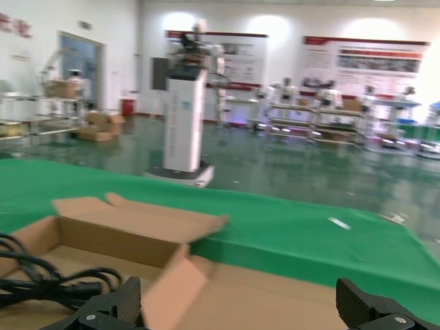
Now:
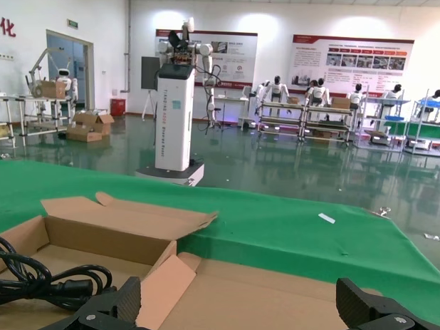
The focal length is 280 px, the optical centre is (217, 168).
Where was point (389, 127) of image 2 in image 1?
[400, 130]
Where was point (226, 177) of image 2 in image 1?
[235, 179]
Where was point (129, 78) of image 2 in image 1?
[140, 78]
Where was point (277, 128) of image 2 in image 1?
[287, 130]
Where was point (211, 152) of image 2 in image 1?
[220, 154]
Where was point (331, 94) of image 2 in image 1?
[342, 96]
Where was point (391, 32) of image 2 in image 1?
[404, 34]
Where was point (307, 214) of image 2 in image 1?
[317, 218]
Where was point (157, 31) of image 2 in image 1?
[168, 32]
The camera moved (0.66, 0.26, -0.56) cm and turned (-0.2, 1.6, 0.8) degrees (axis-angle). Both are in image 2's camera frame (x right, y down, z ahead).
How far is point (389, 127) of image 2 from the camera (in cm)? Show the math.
In image 1: (400, 130)
Lens distortion: small
With the camera's turn undone = (400, 130) rotated by (0.2, -1.6, -0.8) degrees = (389, 127)
Parallax in x = 389 − 389 = 0 px, too small to triangulate
Estimated depth ≈ 559.9 cm
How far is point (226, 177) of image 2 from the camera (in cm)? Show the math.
In image 1: (235, 179)
Lens distortion: small
With the camera's turn undone = (235, 179) rotated by (0.2, -1.6, -0.8) degrees = (227, 178)
Parallax in x = 227 − 226 = 1 px, too small to triangulate
Estimated depth ≈ 341.7 cm
